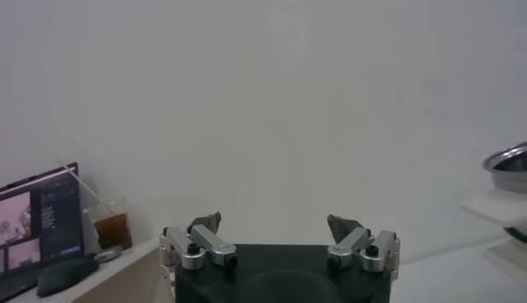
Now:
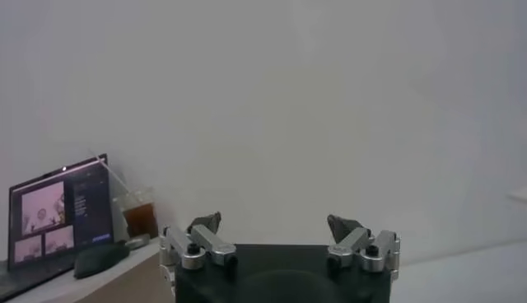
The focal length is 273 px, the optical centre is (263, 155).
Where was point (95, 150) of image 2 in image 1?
[62, 160]
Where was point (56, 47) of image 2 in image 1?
[21, 51]
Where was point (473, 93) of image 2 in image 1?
[435, 103]
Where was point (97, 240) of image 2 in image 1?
[66, 252]
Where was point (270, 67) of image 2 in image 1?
[244, 77]
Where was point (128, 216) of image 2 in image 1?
[100, 228]
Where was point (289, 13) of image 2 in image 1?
[262, 23]
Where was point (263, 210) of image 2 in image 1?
[239, 218]
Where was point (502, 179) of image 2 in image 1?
[462, 184]
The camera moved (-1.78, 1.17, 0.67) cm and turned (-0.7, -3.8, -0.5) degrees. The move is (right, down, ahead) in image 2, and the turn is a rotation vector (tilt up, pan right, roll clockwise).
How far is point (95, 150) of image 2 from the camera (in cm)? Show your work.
Same point in image 1: (62, 160)
Lens distortion: small
Without the rotation = (62, 160) rotated by (0.7, 3.8, 0.5) degrees = (89, 155)
Parallax in x = 89 − 95 = -6 px, too small to triangulate
Depth by eye ≈ 80.5 cm
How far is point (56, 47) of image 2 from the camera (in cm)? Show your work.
Same point in image 1: (21, 51)
Lens distortion: small
Without the rotation = (21, 51) rotated by (0.7, 3.8, 0.5) degrees = (51, 51)
Parallax in x = 51 − 56 = -5 px, too small to triangulate
Depth by eye ≈ 83.6 cm
